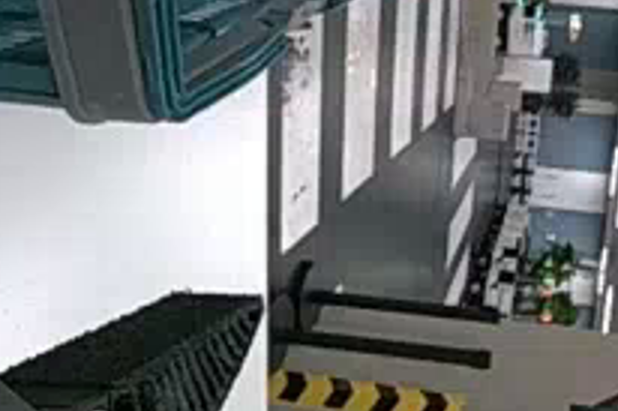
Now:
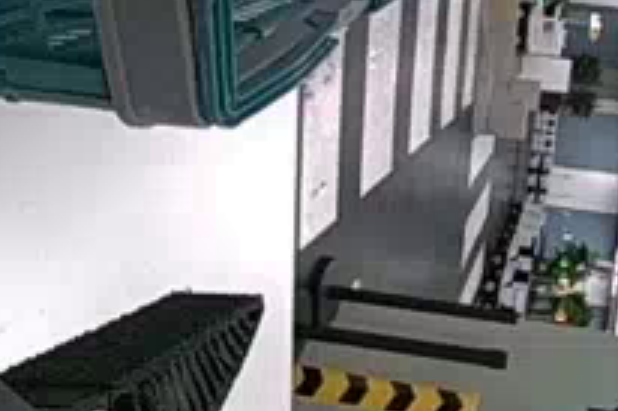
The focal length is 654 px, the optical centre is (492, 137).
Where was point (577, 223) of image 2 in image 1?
[561, 223]
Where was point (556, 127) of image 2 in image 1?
[539, 128]
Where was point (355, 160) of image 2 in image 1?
[336, 164]
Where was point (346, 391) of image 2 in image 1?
[330, 395]
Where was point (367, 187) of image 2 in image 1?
[348, 191]
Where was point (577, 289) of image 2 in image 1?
[562, 289]
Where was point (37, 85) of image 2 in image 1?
out of view
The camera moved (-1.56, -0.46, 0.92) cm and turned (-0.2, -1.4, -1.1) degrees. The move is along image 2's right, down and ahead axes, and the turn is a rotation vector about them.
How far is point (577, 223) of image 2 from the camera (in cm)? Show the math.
Match in image 1: (561, 223)
Lens distortion: small
With the camera's turn undone = (561, 223) rotated by (0.2, 1.4, 1.1) degrees = (576, 222)
Disparity in x = 576 - 577 = -1 px, too small to triangulate
Depth by eye: about 1294.0 cm
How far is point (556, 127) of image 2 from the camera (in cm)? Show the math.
Match in image 1: (539, 128)
Lens distortion: small
With the camera's turn undone = (539, 128) rotated by (0.2, 1.4, 1.1) degrees = (555, 127)
Disparity in x = 555 - 556 = -1 px, too small to triangulate
Depth by eye: about 1301.7 cm
